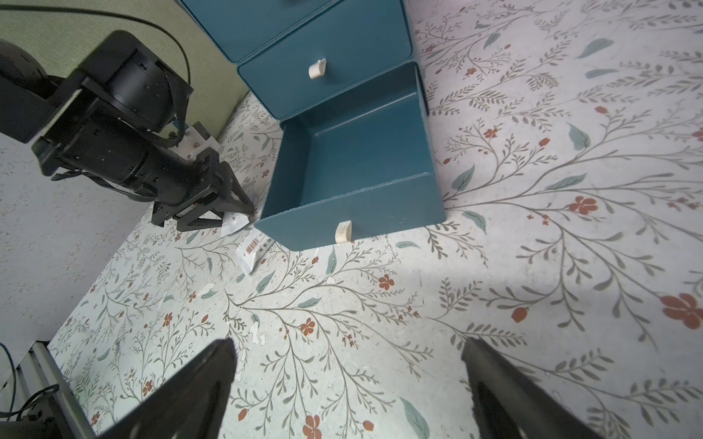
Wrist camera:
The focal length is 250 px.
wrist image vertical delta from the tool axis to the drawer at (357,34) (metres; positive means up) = +0.129
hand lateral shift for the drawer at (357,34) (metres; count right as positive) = +0.006
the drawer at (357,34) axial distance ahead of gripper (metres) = 0.228
